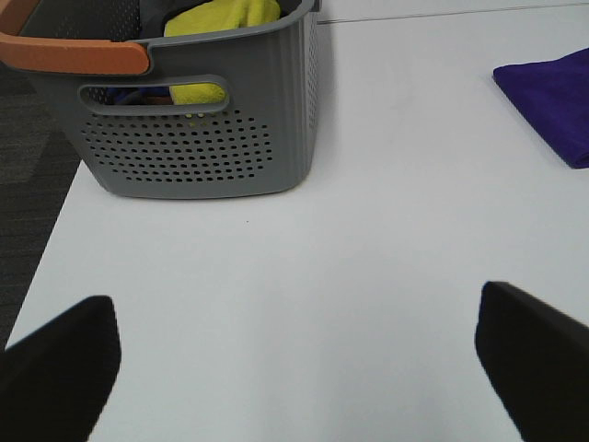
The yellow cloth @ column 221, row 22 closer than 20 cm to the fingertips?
No.
